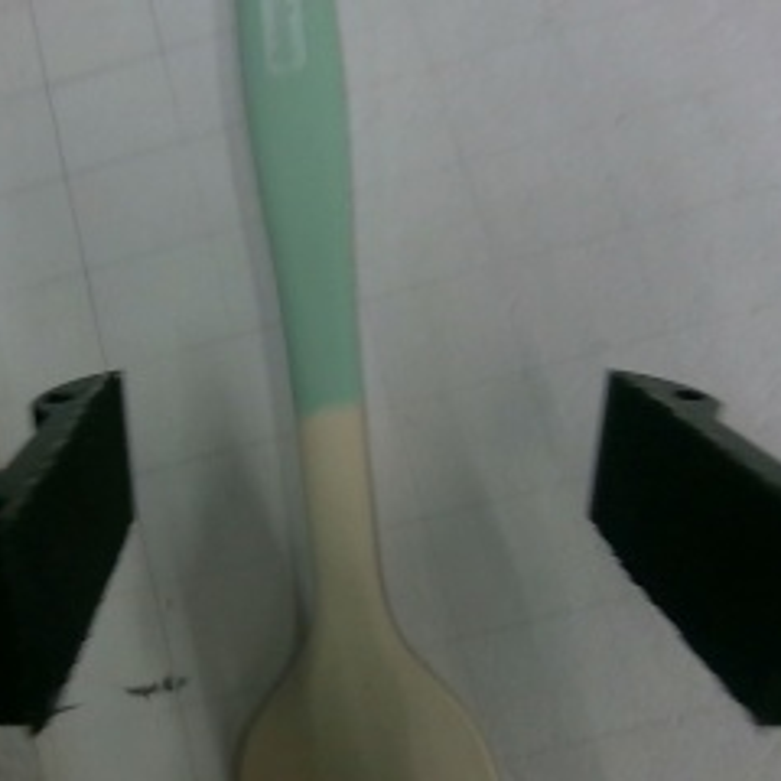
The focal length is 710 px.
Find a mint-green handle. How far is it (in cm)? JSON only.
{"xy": [287, 43], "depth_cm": 13.5}
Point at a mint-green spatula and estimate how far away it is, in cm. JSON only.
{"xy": [362, 720], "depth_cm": 11.5}
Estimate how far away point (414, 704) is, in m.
0.115
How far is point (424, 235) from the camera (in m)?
0.127
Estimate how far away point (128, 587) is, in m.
0.124
